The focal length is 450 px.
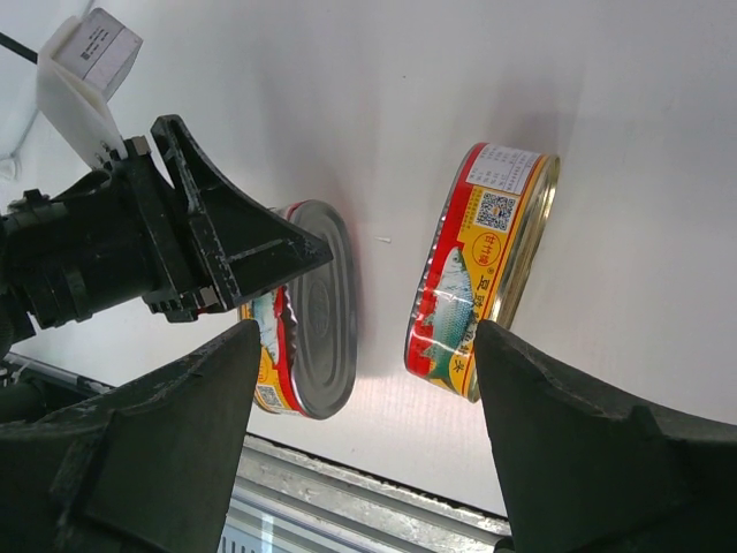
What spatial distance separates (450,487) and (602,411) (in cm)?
27.4

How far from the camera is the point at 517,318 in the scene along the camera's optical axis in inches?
11.41

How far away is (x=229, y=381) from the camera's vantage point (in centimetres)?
11.7

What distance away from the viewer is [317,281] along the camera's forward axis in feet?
0.978

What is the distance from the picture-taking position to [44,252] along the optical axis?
19.4 centimetres

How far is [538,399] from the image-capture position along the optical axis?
9.0cm

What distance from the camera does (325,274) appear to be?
1.015ft

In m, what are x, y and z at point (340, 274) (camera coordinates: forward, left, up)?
(0.325, 0.023, 0.001)

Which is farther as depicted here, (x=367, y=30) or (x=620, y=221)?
(x=367, y=30)

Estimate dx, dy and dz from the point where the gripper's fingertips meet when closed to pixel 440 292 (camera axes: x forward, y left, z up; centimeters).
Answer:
(9.1, -3.8, 0.8)

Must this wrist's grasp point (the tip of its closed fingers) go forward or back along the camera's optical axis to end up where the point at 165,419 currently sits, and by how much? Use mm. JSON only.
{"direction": "back", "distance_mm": 68}

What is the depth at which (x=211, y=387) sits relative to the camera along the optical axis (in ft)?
0.341

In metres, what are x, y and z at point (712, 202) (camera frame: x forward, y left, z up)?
(0.243, -0.185, 0.040)

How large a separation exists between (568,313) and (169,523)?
252mm

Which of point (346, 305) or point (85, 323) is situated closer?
point (346, 305)

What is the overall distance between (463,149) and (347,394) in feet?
0.600

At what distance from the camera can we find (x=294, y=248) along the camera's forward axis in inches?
10.63

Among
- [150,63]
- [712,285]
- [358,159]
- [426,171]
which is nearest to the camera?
[712,285]

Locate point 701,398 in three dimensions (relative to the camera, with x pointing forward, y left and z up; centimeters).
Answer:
(25.0, -18.5, -6.8)

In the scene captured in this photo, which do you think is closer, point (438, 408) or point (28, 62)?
point (438, 408)

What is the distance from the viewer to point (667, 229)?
0.252 metres

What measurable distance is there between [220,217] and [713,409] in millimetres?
290

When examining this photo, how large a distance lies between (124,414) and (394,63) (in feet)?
0.987

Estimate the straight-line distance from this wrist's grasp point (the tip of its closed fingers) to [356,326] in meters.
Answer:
0.180

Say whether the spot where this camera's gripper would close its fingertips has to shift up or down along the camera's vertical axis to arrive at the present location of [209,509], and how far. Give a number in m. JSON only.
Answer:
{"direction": "down", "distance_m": 0.037}

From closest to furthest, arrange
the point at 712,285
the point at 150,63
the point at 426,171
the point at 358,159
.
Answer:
the point at 712,285
the point at 426,171
the point at 358,159
the point at 150,63

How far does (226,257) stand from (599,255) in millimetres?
215
